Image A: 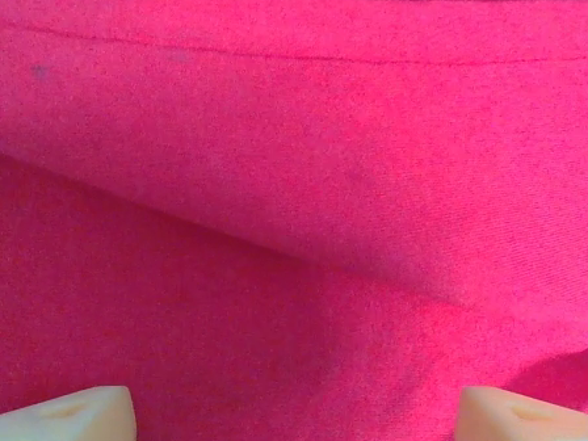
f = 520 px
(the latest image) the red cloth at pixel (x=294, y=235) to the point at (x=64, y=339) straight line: 48 mm
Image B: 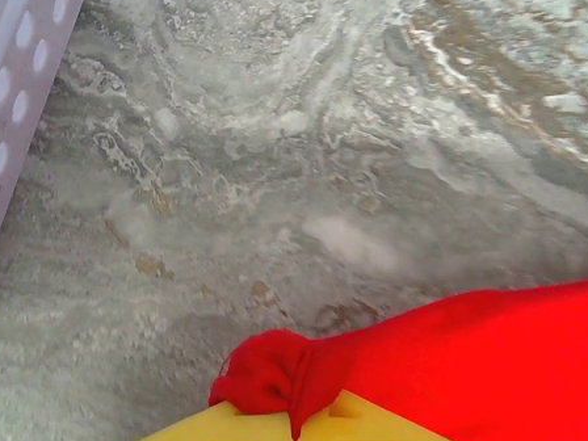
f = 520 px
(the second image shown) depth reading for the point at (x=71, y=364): 149 mm
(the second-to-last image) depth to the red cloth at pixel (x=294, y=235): 106 mm
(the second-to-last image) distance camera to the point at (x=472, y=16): 121 mm
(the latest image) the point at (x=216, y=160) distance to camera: 164 mm
